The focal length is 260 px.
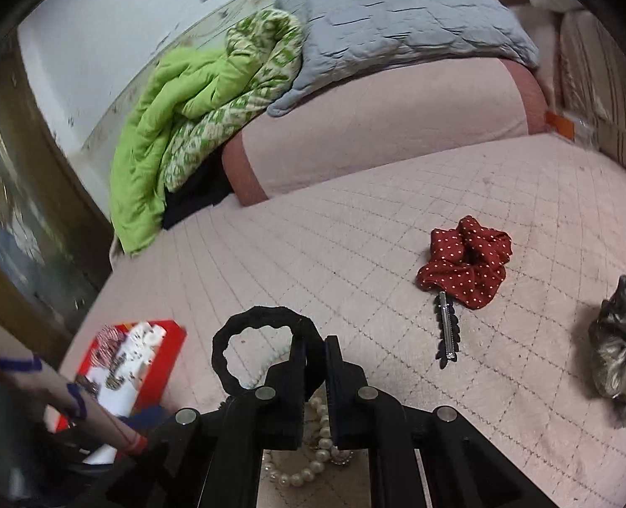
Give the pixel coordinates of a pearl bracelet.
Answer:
[310,455]

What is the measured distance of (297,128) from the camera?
491mm

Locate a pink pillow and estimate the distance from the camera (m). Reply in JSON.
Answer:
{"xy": [378, 134], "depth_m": 0.459}

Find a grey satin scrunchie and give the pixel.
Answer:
(620,346)

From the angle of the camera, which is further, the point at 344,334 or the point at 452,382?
the point at 344,334

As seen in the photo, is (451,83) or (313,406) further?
(451,83)

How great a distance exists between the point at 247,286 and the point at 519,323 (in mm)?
307

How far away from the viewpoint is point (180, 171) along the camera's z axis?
59.7 cm

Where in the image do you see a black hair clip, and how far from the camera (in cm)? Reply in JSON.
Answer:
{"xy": [447, 326], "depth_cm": 17.4}

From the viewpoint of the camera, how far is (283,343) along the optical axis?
0.768 ft

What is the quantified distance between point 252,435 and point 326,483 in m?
0.125

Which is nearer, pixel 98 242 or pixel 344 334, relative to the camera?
pixel 344 334

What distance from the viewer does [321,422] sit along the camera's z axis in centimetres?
15.9

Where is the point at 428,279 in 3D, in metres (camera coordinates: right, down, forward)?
(0.099, 0.020, 0.204)

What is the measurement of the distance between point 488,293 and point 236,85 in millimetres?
603

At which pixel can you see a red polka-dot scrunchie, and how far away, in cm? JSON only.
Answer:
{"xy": [466, 260], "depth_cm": 19.2}

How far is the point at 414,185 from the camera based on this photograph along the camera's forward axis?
0.360 meters

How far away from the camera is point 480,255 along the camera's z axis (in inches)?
7.02

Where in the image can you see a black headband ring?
(248, 322)

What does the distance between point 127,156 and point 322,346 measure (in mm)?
843

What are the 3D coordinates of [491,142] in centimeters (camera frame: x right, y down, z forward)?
(35.3, -23.2, 38.5)

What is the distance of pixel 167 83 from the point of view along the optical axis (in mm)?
522

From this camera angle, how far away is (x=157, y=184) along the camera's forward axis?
656mm
